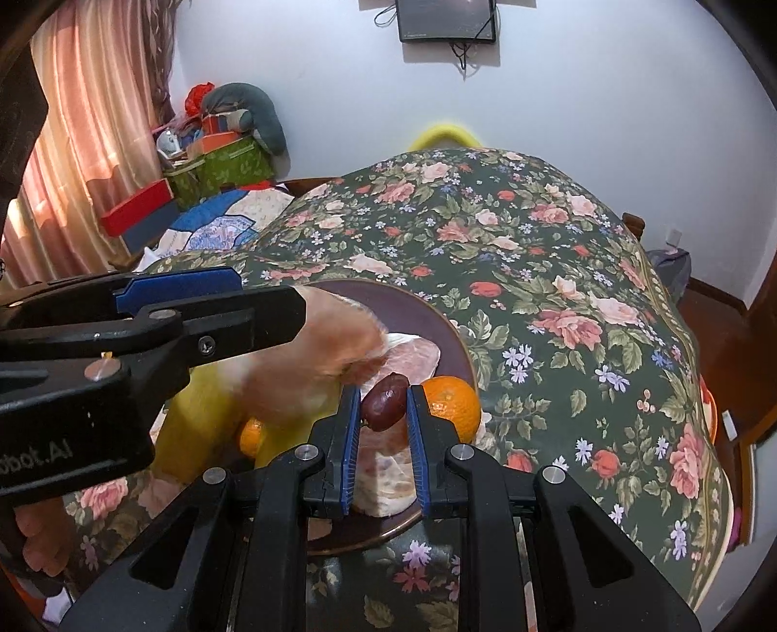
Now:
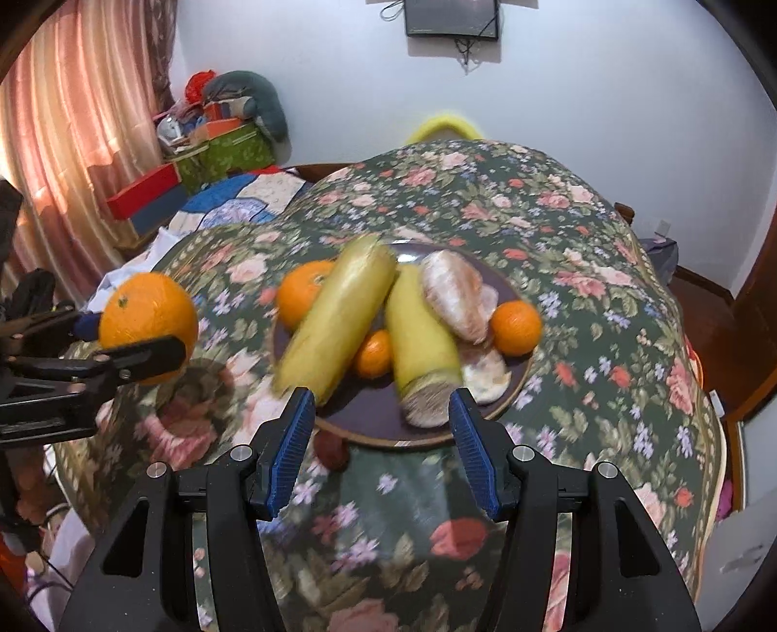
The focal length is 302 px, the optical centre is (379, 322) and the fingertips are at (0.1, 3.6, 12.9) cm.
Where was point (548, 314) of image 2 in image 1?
[513, 378]
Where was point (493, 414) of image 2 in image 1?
[393, 531]
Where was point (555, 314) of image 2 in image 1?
[522, 379]
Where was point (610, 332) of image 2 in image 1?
[599, 401]
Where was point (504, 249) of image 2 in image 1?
[473, 282]
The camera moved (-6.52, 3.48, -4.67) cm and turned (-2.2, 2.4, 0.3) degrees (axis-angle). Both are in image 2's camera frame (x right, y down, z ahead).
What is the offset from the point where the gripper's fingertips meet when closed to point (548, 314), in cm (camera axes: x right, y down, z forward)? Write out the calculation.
Same point in image 1: (513, 378)
Lens distortion: too large to triangulate
Depth by eye ~ 22.3 cm
Right of the camera ~ 14.1 cm
Down from the camera ~ -0.7 cm
Offset = (right, down, depth) - fingertips = (14.1, -0.7, 22.3) - (0.1, 3.6, 12.9) = (14.0, -4.3, 9.4) cm
If I closed now, would that point be between the fingertips? no
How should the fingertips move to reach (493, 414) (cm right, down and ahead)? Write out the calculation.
Same point in image 1: (393, 531)
Lens distortion: too large to triangulate
Depth by eye ~ 15.6 cm
Right of the camera ~ 6.4 cm
Down from the camera ~ 5.2 cm
Offset = (right, down, depth) - fingertips = (6.4, 5.2, 15.6) - (0.1, 3.6, 12.9) = (6.3, 1.6, 2.7) cm
If I closed now, would that point be between the fingertips? no
